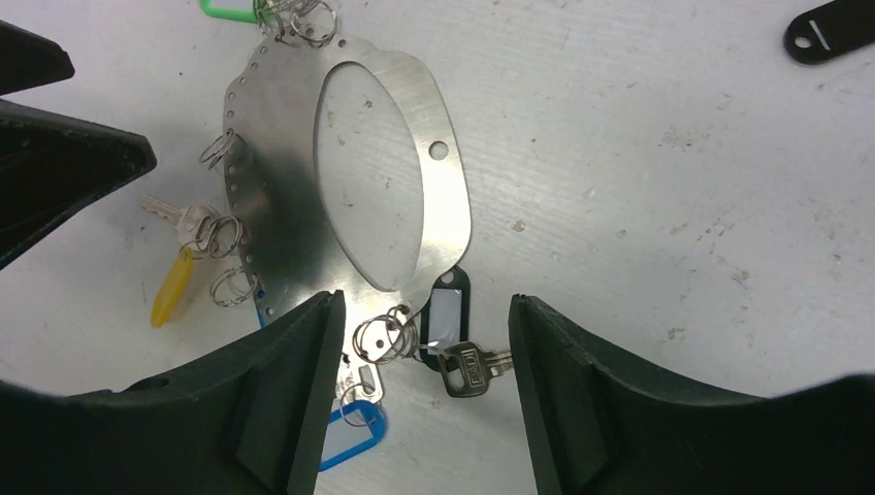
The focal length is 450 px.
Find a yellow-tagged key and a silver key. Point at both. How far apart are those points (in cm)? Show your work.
Yellow-tagged key: pixel (174, 284), depth ≈ 23.2 cm
Silver key: pixel (484, 365), depth ≈ 19.6 cm
Difference across the image ≈ 16.0 cm
Depth difference = 23.2 - 19.6 = 3.6 cm
Distance = √(difference across the image² + depth difference²) = √(16.0² + 3.6²) = 16.4 cm
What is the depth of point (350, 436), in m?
0.208
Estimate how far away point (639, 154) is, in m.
0.189
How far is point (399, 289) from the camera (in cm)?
20.8
